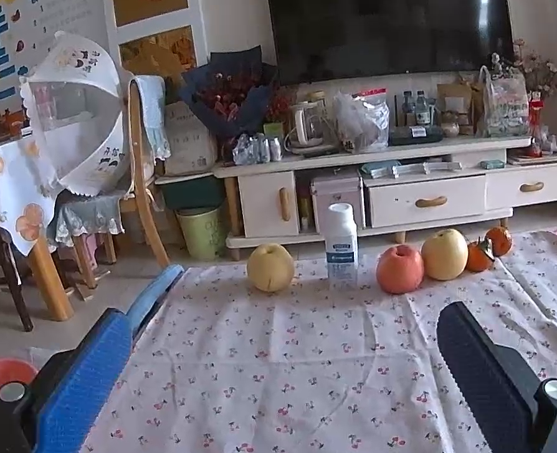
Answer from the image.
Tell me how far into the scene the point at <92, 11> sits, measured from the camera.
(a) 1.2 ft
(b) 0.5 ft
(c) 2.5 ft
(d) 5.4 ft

d

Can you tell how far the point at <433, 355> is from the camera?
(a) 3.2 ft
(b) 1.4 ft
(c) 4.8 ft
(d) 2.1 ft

b

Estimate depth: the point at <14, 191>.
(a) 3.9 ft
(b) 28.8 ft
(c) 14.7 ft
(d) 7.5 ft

a

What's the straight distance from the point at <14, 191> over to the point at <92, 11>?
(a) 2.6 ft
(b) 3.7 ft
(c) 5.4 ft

b

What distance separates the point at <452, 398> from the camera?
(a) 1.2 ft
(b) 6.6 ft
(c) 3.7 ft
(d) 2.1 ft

a

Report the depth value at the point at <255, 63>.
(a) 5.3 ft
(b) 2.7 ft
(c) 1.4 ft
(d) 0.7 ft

a

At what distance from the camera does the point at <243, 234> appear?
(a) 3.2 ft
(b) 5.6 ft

b

